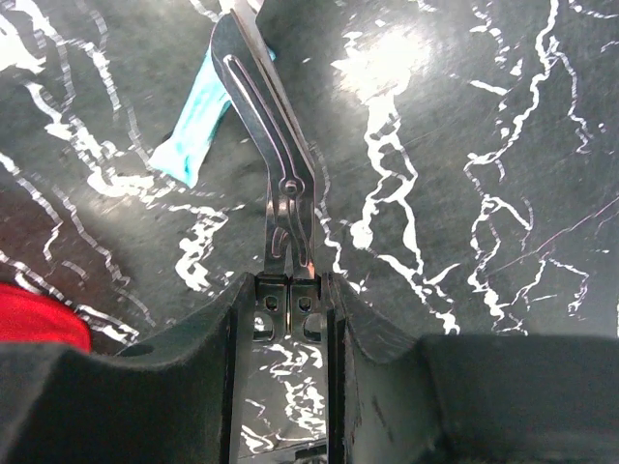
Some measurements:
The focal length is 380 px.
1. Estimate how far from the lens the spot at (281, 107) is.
99 millimetres
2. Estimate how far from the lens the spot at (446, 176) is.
196 millimetres
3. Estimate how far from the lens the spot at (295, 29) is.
150 millimetres
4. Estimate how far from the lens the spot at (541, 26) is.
152 millimetres
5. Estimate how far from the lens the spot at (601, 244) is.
230 millimetres
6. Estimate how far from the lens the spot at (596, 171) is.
197 millimetres
